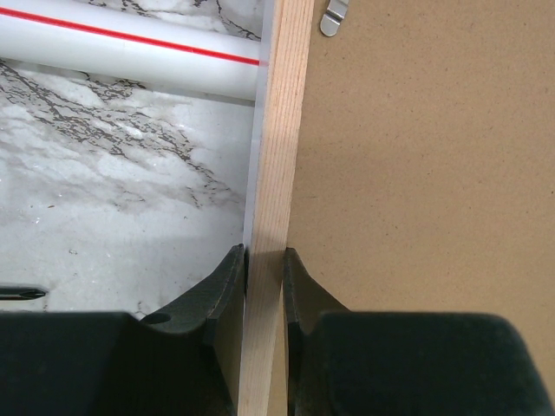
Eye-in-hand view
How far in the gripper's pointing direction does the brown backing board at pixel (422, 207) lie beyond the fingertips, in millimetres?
Along the tool axis, the brown backing board at pixel (422, 207) sits beyond the tool tip by 26 millimetres.
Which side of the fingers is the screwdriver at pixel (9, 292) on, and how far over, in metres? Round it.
The arm's lateral step to align the jaws with the screwdriver at pixel (9, 292) is 0.11 metres to the left.
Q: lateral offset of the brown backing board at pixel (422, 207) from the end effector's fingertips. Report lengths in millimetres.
Measured left/right from the fingertips, the brown backing board at pixel (422, 207) sits 76 millimetres to the right.
